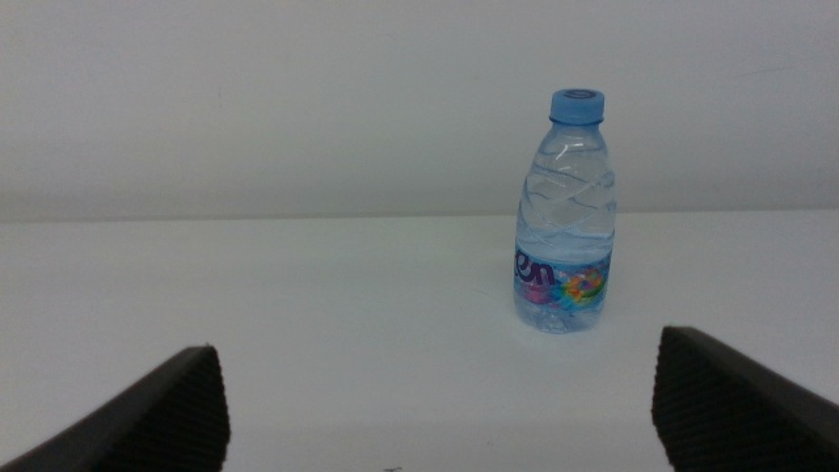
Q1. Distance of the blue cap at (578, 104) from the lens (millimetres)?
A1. 355

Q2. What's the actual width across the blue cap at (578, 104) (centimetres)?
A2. 3

